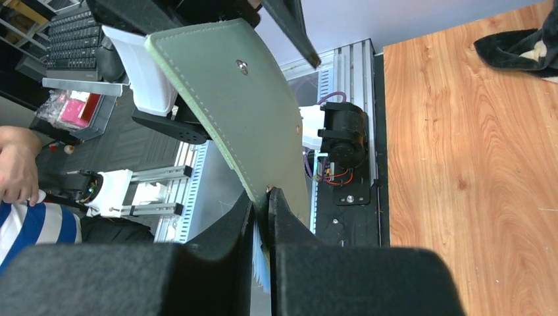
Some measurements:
In the actual world, the spot at column 15, row 210 is how far from the spot at column 360, row 44, in centimetres? No need to be exact. Write numbers in words.
Answer: one hundred centimetres
Let me check the distance from the spot at column 518, row 245 to the spot at column 533, row 275. Give it in centimetres. No need to be exact. Write numbers in words.
Answer: four centimetres
Say which is nearer to the lens: the spot at column 533, row 275 or the spot at column 175, row 286.
Answer: the spot at column 175, row 286
Is the spot at column 484, row 274 nearer than 88 centimetres to the camera or not? Return a boolean.
Answer: true
Tell me the distance from the camera to the spot at column 87, row 96. Give it in centimetres. No need to be exact. Write numbers in words.
Answer: three hundred fourteen centimetres
Ranking the spot at column 15, row 210 and the spot at column 518, row 245 by distance from the camera, which comes out farther?
Answer: the spot at column 15, row 210
